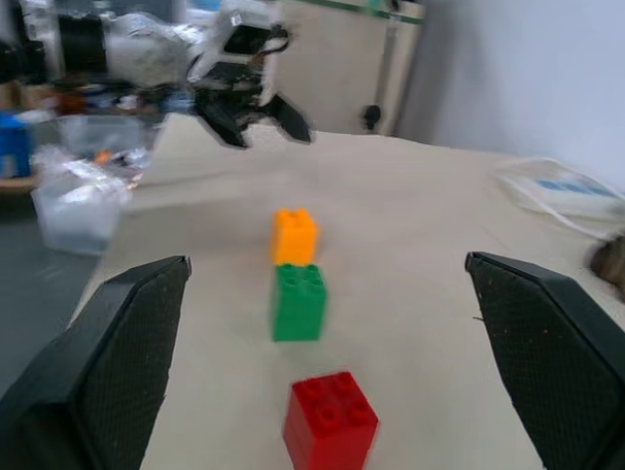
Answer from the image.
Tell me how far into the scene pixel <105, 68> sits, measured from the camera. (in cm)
35.7 cm from the camera.

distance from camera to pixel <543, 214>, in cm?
Around 56.6 cm.

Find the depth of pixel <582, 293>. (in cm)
Maybe 7.3 cm.

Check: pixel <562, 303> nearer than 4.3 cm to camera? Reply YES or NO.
NO

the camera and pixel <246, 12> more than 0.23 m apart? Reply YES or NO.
YES

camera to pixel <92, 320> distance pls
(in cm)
Estimated at 6.6 cm.

